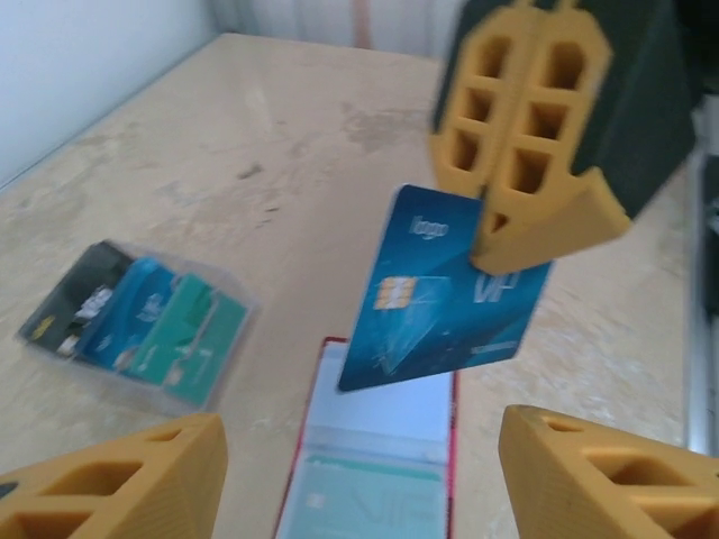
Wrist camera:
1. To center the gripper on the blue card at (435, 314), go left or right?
Right.
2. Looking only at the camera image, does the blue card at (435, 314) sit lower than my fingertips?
No.
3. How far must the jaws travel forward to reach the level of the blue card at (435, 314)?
3.4 centimeters.
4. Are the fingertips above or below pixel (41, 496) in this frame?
Above.
